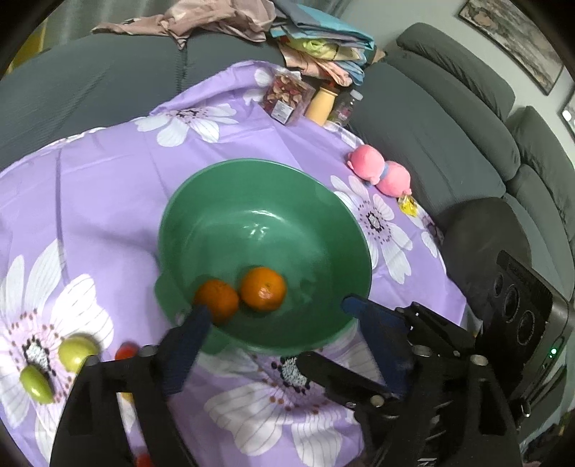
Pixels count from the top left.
To approach the pink plush toy at pixel x=390, y=177, should a gripper at the image's centre head left or right in the picture?
Answer:
right
If I crop a thin strip at a time from the left side, which of the small orange at pixel x=262, y=291 or the pink plush toy at pixel x=390, y=177 stays in the picture longer?
Answer:
the pink plush toy
If this image were a map with north pointing down, which of the small orange at pixel x=262, y=291 or the pink plush toy at pixel x=390, y=177 would lie further north?
Answer:
the small orange
To crop the small orange at pixel x=262, y=291 out of the photo while keeping the pink plush toy at pixel x=390, y=177, which edge should you trim from: bottom or top?
Answer:
bottom
